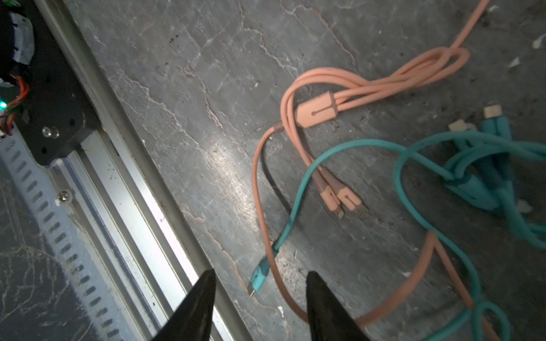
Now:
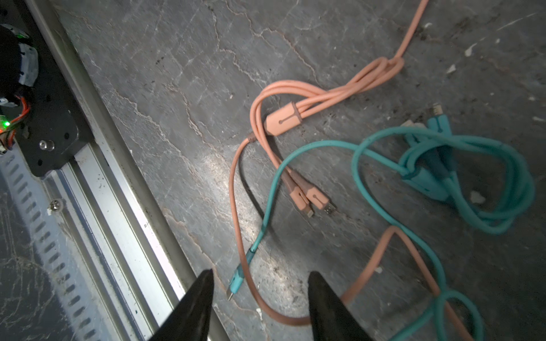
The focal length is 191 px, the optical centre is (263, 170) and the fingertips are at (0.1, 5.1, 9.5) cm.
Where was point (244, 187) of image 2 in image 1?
[269, 185]
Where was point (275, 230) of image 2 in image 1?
[301, 231]
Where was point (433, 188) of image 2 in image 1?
[481, 197]
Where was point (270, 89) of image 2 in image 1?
[306, 77]
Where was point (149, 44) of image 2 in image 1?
[160, 18]
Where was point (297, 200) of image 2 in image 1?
[328, 200]
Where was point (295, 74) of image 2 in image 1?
[331, 62]
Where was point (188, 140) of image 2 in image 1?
[207, 132]
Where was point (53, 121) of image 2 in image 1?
[56, 105]
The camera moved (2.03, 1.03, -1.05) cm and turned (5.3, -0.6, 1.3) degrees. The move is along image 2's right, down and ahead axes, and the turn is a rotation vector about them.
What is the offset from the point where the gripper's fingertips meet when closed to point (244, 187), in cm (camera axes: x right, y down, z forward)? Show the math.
In image 1: (269, 185)
Lens distortion: small
With the camera's turn undone = (269, 185) rotated by (-5.3, 0.6, -1.3) degrees = (272, 203)
Shift in x = 272 - 244 = 28 px
Pixels from centre = 272 - 263 = 9 px
Depth = (focal length · move right - pixels from centre · move ahead) / shift = (191 · 2.03 - 9 · (-1.05)) / 28 = (387.73 - (-9.45)) / 28 = 397.18 / 28 = 14.2 cm
Right of the camera ≈ -1.4 cm
Down from the camera ≈ 1.1 cm
Offset = (right, down, depth) - fingertips = (-1.4, 1.1, 14.2) - (0.1, 5.1, 9.5) = (-1.5, -4.0, 4.7) cm
Is that point where the fingertips would close? no
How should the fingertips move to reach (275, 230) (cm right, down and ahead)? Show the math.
In image 1: (301, 231)
Lens distortion: small
With the camera's turn undone = (301, 231) rotated by (-5.3, 0.6, -1.3) degrees = (306, 250)
Shift in x = 306 - 275 = 31 px
Pixels from centre = 306 - 263 = 43 px
Depth = (focal length · move right - pixels from centre · move ahead) / shift = (191 · 2.03 - 43 · (-1.05)) / 31 = (387.73 - (-45.15)) / 31 = 432.88 / 31 = 14.0 cm
Right of the camera ≈ 0.9 cm
Down from the camera ≈ 4.1 cm
Offset = (right, down, depth) - fingertips = (0.9, 4.1, 14.0) - (0.1, 5.1, 9.5) = (0.8, -1.0, 4.5) cm
Is that point where the fingertips would close? no
